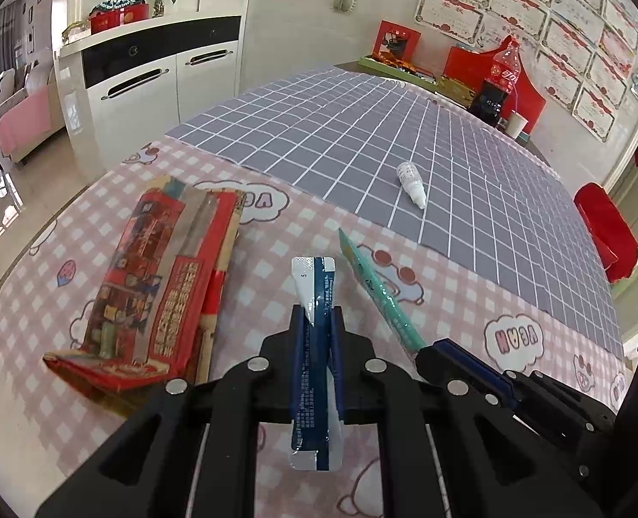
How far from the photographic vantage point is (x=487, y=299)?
0.21m

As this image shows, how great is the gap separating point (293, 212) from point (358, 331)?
0.385 feet

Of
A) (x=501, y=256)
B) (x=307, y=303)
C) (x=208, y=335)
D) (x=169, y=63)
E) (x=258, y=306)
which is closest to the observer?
(x=307, y=303)

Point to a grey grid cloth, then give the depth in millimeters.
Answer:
(359,124), 382 millimeters

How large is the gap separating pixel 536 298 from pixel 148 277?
1.223ft

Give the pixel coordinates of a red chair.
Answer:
(605, 227)

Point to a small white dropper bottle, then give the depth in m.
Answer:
[412, 182], 0.273 m

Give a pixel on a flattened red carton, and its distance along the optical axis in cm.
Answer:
(165, 283), 14.8 cm

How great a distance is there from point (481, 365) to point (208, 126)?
0.38m

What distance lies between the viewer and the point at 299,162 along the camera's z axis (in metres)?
0.28

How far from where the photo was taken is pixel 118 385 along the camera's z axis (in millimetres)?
110

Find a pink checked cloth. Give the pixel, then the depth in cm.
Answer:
[273, 249], 20.5 cm

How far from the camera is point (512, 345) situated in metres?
0.19

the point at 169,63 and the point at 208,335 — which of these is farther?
the point at 169,63

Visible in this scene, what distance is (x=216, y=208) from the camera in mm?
184

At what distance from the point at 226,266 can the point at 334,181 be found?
15.6cm

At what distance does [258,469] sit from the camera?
0.11 metres

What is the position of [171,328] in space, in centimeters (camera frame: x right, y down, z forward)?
(-8.6, 4.1, 13.5)

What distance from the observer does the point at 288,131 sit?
0.32m

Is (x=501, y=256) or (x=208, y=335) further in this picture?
(x=501, y=256)

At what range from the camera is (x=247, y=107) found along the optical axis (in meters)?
0.35

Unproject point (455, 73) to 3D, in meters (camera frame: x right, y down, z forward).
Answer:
(0.512, -0.686, 0.719)

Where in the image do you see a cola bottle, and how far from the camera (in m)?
[504, 78], 0.538 m
